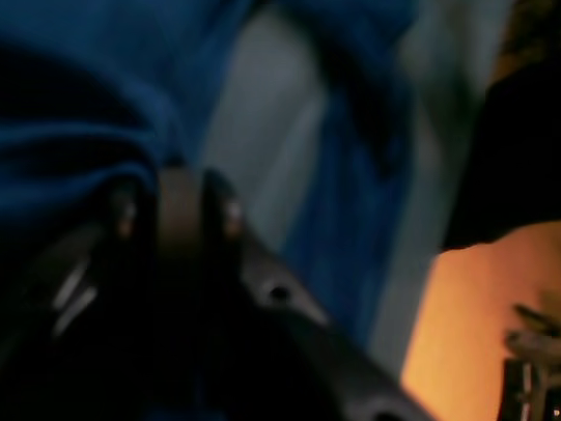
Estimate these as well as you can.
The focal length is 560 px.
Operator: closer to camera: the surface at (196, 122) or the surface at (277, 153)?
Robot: The surface at (196, 122).
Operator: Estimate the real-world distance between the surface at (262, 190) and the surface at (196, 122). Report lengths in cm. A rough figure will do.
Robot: 6 cm.
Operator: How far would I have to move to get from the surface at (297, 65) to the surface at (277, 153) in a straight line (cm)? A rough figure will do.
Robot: 6 cm.
